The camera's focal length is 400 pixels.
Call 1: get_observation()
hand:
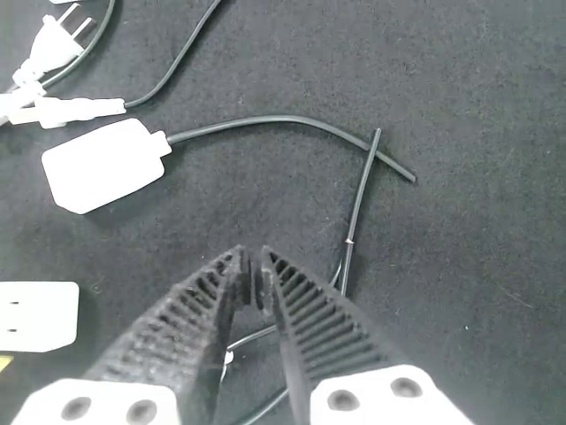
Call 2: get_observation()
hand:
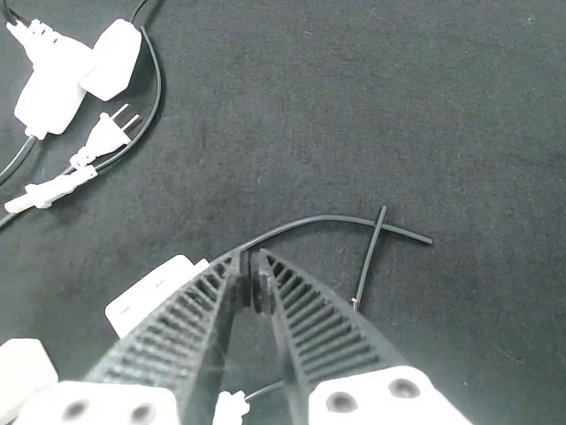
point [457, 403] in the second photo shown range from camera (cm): 19
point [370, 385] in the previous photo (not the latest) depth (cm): 8
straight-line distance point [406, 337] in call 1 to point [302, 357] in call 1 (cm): 10
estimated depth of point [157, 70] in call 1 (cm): 21
